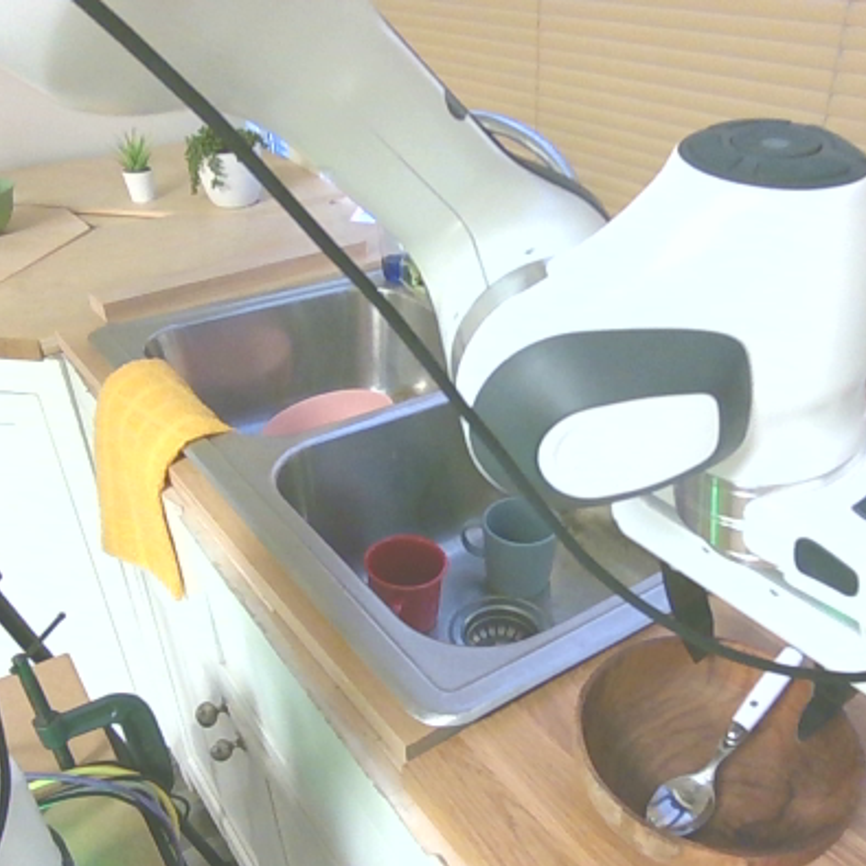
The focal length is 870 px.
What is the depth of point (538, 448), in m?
0.328
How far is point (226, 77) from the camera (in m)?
0.267
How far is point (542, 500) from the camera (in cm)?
35.2
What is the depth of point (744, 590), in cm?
46.0
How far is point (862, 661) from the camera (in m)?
0.409
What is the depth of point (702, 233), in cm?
30.5
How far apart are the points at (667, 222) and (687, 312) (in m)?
0.032
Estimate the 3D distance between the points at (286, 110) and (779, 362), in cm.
21.2
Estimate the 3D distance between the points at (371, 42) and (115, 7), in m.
0.136
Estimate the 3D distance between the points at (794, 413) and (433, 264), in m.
0.176
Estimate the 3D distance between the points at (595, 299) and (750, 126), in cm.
9.0
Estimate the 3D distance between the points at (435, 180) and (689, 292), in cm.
13.2
